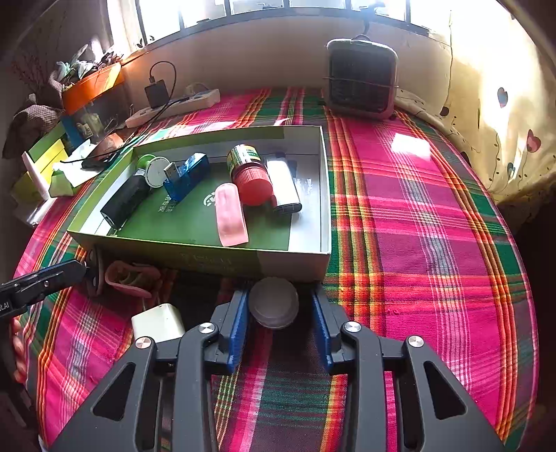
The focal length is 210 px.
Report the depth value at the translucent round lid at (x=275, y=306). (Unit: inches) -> about 4.4 in
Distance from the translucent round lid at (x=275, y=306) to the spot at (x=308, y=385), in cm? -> about 5.0 cm
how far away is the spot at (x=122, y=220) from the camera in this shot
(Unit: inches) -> about 7.0 in
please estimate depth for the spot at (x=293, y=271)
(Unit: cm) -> about 12.2 cm
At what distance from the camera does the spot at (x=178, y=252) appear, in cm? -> about 12.3 cm
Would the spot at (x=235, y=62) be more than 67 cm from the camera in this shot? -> no
